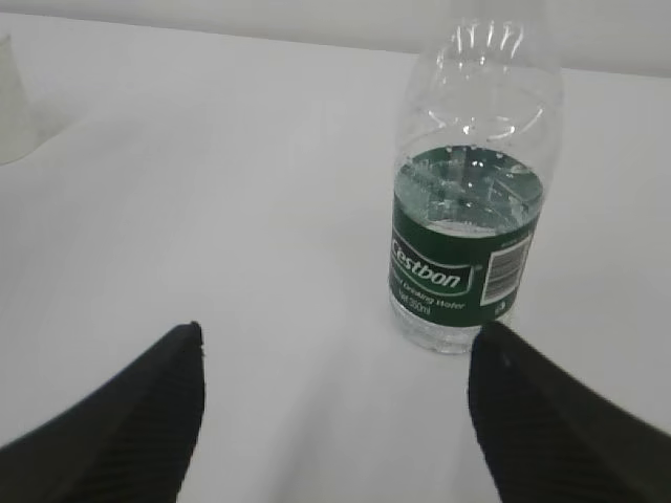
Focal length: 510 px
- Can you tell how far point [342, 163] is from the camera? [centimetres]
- Approximately 36.9 centimetres.
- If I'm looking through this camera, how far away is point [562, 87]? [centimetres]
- Approximately 44.2 centimetres.
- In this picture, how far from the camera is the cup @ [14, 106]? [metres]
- Approximately 0.379 metres.
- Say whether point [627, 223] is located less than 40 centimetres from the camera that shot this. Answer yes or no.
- Yes.
